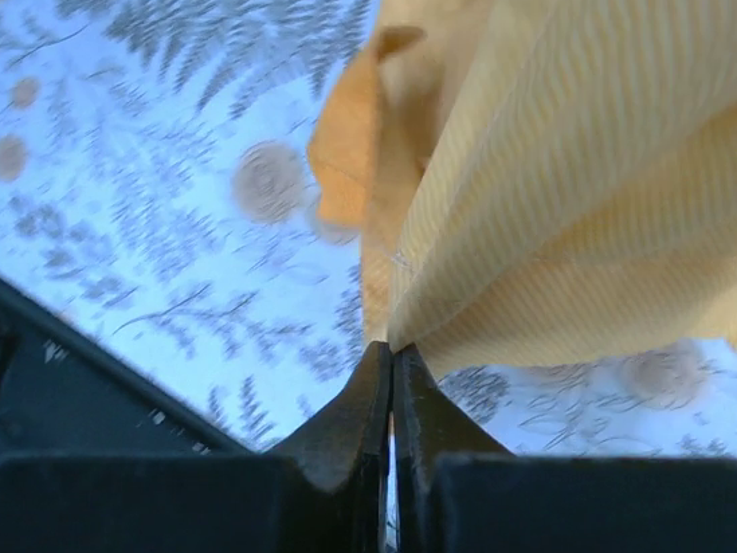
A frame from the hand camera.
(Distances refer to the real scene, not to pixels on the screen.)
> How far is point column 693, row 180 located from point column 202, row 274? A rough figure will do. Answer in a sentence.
The direct distance between point column 693, row 180 and point column 202, row 274 works out to 0.22 metres.
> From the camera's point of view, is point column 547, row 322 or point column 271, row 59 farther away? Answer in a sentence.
Ranking point column 271, row 59 and point column 547, row 322 by depth, the farther comes out as point column 271, row 59.
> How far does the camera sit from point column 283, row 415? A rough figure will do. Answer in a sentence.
Point column 283, row 415 lies at roughly 0.26 metres from the camera.
